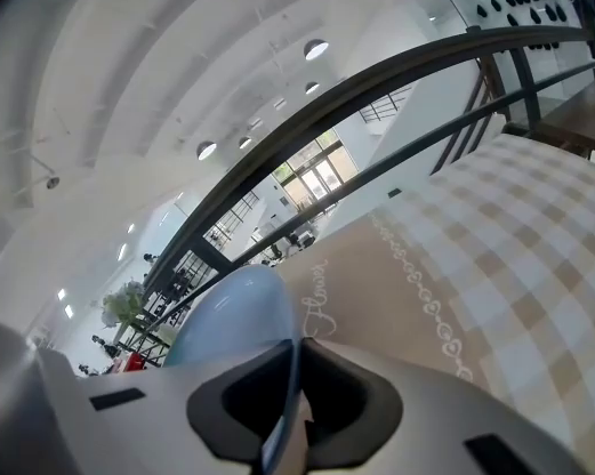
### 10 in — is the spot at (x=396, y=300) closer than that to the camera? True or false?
true

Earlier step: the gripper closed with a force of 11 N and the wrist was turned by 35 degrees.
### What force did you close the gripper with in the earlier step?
I closed the gripper with a force of 11 N.

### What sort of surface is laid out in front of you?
A checked beige and white cloth

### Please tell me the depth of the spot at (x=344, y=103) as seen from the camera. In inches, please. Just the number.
14

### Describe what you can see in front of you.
A glossy pale blue object is at the gripper's black fingers, over a beige and white checked cloth with a plain tan band and white lettering. A dark metal railing runs along the far edge of the cloth. Beyond it is a large white hall with hanging lamps, glass doors and some greenery.

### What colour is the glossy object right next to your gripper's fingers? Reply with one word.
Blue

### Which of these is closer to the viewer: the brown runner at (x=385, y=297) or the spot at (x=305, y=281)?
brown runner at (x=385, y=297)

